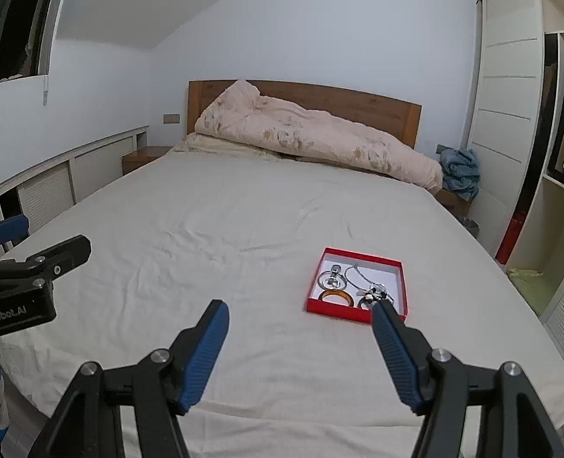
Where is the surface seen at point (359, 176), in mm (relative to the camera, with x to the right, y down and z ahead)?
(443, -306, 1457)

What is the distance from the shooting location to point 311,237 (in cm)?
78.7

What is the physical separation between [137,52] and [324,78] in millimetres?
1537

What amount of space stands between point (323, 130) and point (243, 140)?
1.660 feet

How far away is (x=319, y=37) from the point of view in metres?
1.57

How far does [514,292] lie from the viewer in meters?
0.57

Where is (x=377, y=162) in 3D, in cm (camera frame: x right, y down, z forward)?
(56.3, -40.2, 146.5)

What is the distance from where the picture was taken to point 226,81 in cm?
177.8

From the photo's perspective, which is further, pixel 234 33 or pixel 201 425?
pixel 234 33

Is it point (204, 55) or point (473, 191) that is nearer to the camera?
point (473, 191)

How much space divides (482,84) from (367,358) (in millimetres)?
2200

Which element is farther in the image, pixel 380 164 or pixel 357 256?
pixel 380 164

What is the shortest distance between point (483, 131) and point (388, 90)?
0.81 metres

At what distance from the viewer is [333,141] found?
4.930 ft

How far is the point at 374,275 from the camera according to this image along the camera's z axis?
2.065 feet

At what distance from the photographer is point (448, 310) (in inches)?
20.47

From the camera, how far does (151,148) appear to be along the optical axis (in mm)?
2048
